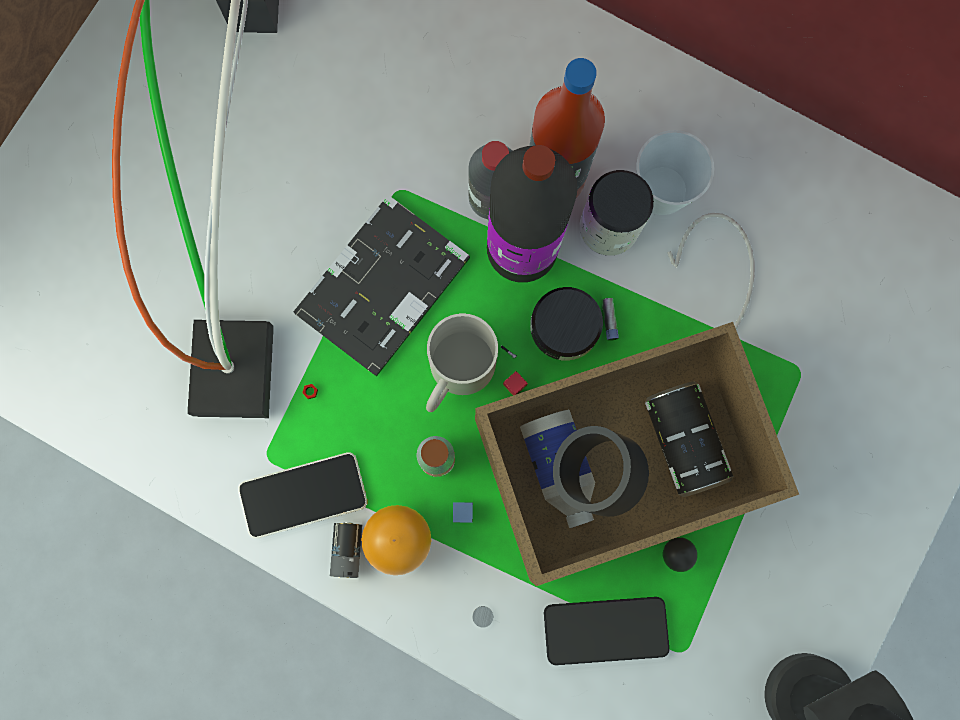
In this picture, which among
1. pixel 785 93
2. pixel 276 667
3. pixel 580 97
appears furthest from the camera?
pixel 276 667

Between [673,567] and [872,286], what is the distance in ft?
1.405

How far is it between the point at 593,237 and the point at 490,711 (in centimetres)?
121.1

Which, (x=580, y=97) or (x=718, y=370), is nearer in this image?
(x=580, y=97)

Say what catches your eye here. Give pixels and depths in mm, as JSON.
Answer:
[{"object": "battery", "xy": [610, 319], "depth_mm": 1262}]

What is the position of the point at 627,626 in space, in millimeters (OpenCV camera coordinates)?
(171, 308, 1211)

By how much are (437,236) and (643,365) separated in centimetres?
29.7

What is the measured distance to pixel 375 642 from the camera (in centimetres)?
211.6

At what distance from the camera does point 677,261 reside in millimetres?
1284

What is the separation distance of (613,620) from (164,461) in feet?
1.839

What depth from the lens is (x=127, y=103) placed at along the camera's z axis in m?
1.314

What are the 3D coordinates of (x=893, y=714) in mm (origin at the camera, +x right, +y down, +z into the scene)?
(391, 335, 990)

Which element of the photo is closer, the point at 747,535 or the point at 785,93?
the point at 747,535

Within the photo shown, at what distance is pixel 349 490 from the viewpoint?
1232mm

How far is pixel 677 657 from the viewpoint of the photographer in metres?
1.215

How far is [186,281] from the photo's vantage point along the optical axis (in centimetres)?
127.9

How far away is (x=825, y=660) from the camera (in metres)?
1.184

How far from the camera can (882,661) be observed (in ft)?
6.961
